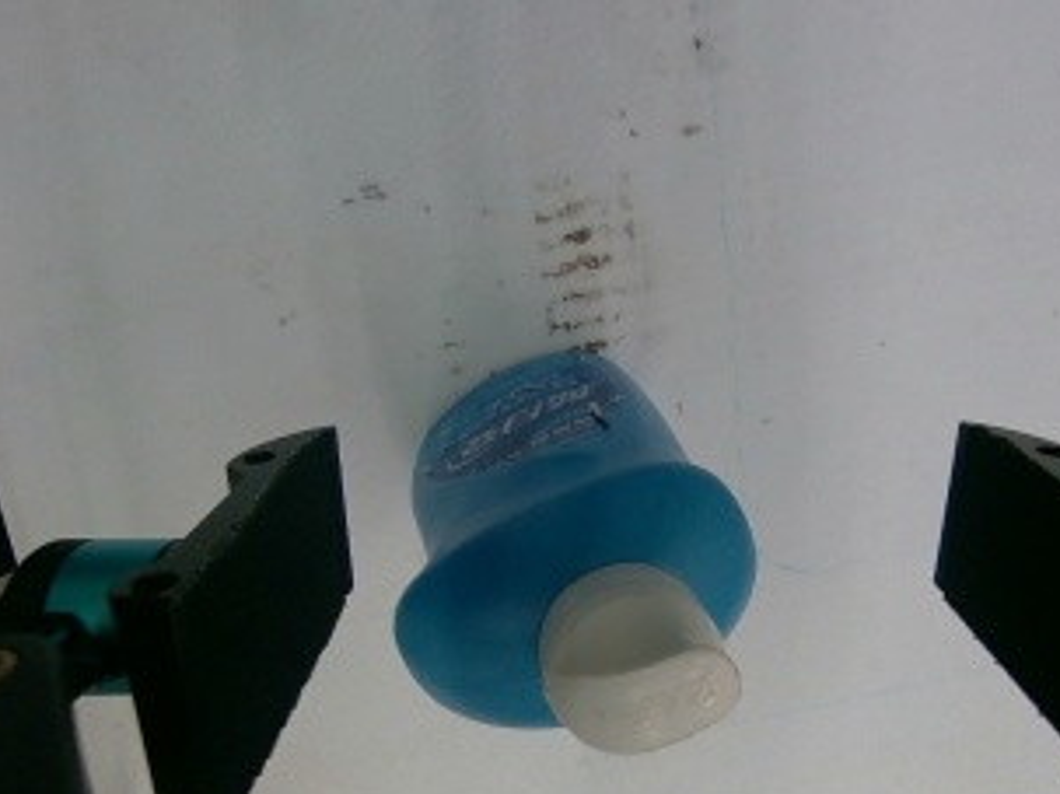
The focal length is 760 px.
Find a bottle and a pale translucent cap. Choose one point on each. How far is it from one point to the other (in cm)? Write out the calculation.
Bottle: at (575, 599), depth ≈ 14.4 cm
Pale translucent cap: at (641, 687), depth ≈ 13.1 cm
Offset in the image plane ≈ 1.6 cm
Depth offset = 14.4 - 13.1 = 1.3 cm
Total distance = √(offset in the image plane² + depth offset²) = √(1.6² + 1.3²) = 2.1 cm
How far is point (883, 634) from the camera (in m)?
0.363
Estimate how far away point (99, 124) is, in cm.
27.2
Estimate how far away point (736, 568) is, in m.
0.169
